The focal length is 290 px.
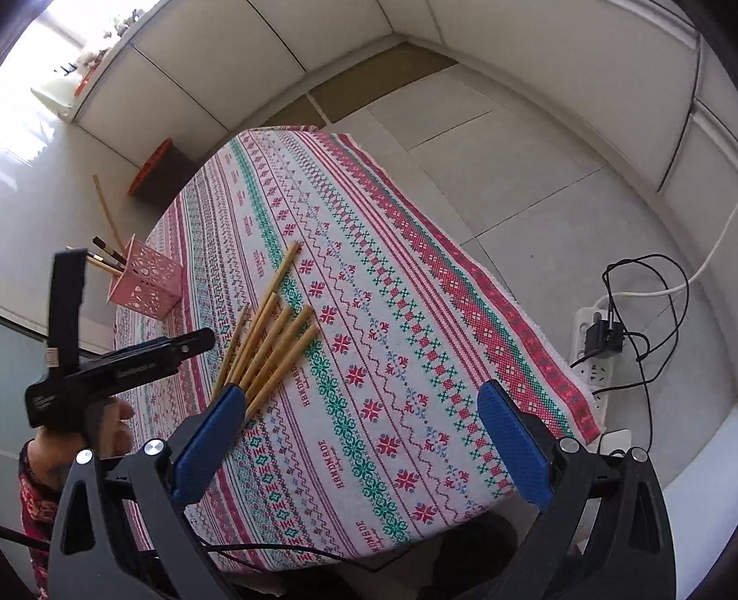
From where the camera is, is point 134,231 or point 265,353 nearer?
point 265,353

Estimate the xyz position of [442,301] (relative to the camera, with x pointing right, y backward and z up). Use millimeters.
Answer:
(52, -201, -1)

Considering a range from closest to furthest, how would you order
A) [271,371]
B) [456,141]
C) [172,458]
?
[172,458] < [271,371] < [456,141]

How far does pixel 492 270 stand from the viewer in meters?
0.458

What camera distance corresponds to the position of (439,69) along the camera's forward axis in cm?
71.5

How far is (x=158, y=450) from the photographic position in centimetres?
5.7

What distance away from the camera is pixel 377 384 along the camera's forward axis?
0.662ft

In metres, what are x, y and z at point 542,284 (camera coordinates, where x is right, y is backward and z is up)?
(0.284, -0.412, 0.026)

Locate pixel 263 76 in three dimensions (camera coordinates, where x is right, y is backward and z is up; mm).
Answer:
(-403, -829, 878)

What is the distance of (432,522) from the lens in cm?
15.0

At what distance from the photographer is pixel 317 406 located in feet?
0.705

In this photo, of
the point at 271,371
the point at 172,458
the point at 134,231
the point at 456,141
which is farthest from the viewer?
the point at 134,231

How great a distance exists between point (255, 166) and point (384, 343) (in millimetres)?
357

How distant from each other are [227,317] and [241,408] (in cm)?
22.3

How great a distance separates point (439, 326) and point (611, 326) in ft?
0.835

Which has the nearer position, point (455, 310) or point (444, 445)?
point (444, 445)

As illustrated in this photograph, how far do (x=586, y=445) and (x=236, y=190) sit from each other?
0.505m

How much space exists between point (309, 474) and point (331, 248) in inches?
7.76

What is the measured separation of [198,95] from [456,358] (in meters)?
1.247

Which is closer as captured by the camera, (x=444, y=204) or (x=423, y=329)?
(x=423, y=329)

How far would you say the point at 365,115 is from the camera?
0.753 metres

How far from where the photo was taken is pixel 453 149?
577 millimetres

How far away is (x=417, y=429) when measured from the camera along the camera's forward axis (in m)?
0.178
